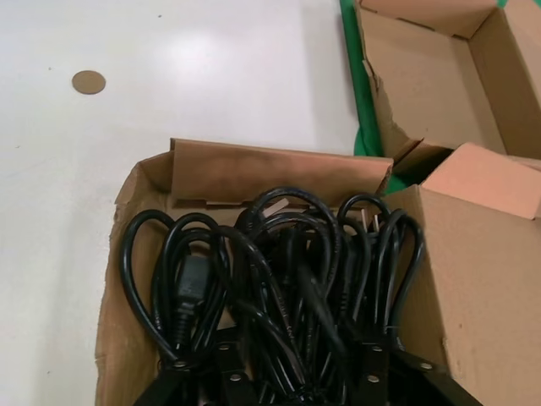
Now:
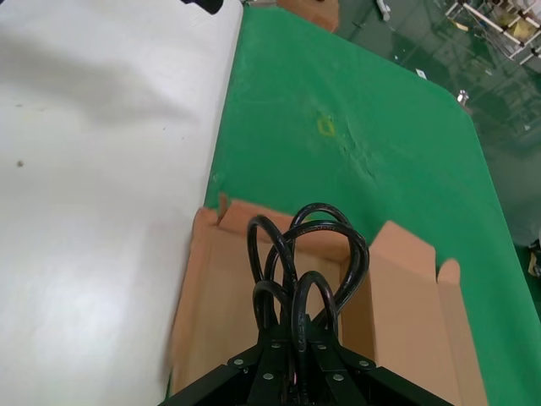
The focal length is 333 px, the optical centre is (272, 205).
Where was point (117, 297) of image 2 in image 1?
[298, 56]
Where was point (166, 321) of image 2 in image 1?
[342, 75]
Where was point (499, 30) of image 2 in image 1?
out of view
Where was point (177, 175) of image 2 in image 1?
out of view
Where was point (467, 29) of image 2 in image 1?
out of view
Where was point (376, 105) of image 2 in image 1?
out of view
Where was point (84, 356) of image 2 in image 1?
[289, 94]
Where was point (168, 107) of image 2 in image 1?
out of view
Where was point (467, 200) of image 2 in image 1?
out of view
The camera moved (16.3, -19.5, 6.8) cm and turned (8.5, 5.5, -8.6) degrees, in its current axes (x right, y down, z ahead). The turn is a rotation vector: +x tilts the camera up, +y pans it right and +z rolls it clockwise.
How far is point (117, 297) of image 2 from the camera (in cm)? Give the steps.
In image 1: (298, 56)
Lens distortion: small
With the camera's turn undone = (298, 56) rotated by (-8.5, -5.5, 8.6) degrees = (283, 115)
Parallax in y = 115 - 297 = -182 px
Pixels from centre = 115 - 205 = -90 px
Depth = (focal length * move down - pixels from centre * move ahead) / parallax = (333 * (-19.5) - (-90) * 6.8) / (-182) = (-6493.5 - (-612)) / (-182) = -5881.5 / (-182) = 32.3 cm
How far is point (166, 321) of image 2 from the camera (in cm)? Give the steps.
In image 1: (342, 75)
Lens distortion: small
With the camera's turn undone = (342, 75) rotated by (-8.5, -5.5, 8.6) degrees = (321, 139)
Parallax in y = 139 - 321 = -182 px
Pixels from centre = 139 - 205 = -66 px
Depth = (focal length * move down - pixels from centre * move ahead) / parallax = (333 * (-19.5) - (-66) * 6.8) / (-182) = (-6493.5 - (-448.8)) / (-182) = -6044.7 / (-182) = 33.2 cm
